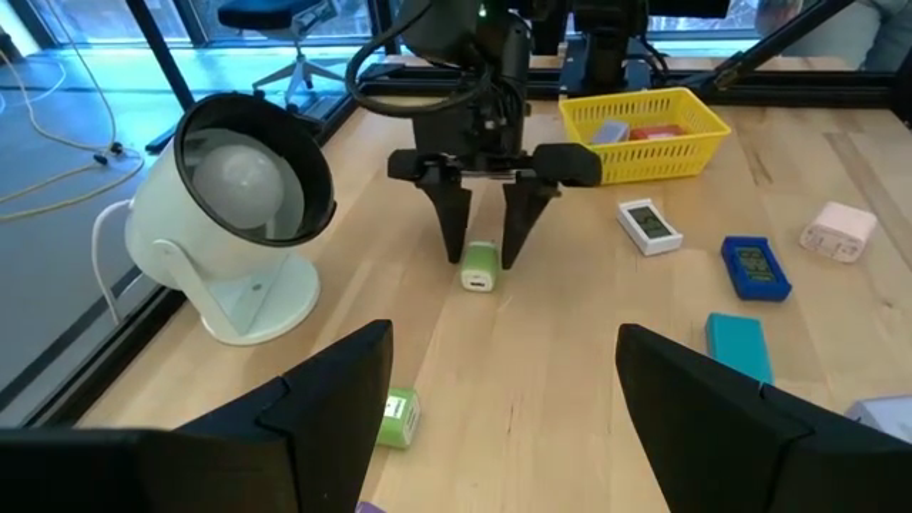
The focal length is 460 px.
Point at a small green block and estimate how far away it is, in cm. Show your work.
Pixel: (403, 408)
Edge pixels: (393, 447), (408, 389)
Size in pixels = √((408 - 393)² + (447 - 389)²) = 60 px
Real size ≈ 3.8 cm
Distance = focal length · real size / size in pixels = 460 · 3.8 / 60 = 29.1 cm
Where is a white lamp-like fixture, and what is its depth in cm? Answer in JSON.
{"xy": [232, 204], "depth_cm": 30.5}
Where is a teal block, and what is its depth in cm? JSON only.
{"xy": [736, 344], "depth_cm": 32.4}
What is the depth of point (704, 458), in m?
0.07
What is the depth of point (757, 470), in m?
0.06
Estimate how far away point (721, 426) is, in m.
0.07
